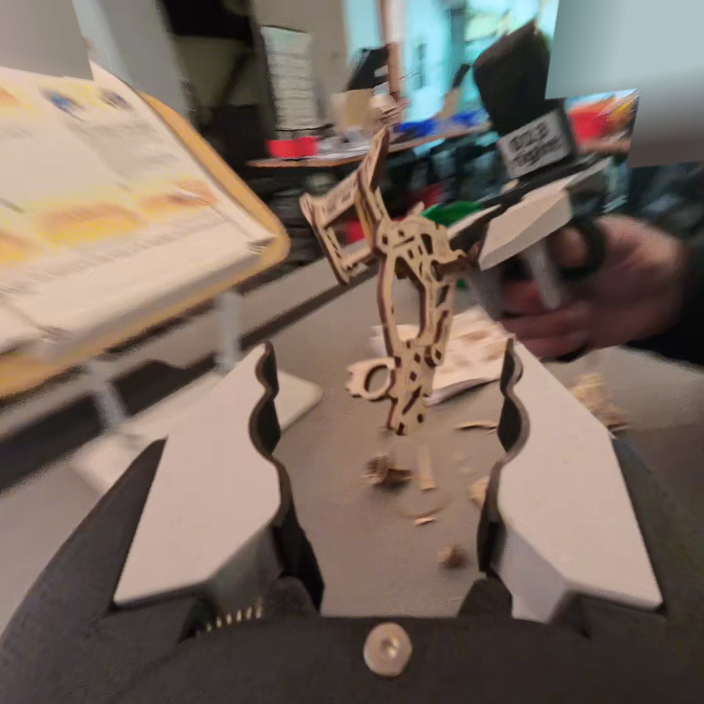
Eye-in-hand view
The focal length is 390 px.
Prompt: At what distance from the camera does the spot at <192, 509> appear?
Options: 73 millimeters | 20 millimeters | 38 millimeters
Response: 73 millimeters

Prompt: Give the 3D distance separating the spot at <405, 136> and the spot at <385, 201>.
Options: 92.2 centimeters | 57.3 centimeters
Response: 57.3 centimeters

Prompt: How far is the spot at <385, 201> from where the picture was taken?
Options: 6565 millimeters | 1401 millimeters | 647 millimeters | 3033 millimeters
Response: 3033 millimeters

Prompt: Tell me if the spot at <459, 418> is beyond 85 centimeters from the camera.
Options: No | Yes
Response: No

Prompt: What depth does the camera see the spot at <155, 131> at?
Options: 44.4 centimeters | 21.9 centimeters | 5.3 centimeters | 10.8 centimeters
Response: 44.4 centimeters

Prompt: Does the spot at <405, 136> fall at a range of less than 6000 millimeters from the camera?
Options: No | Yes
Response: Yes

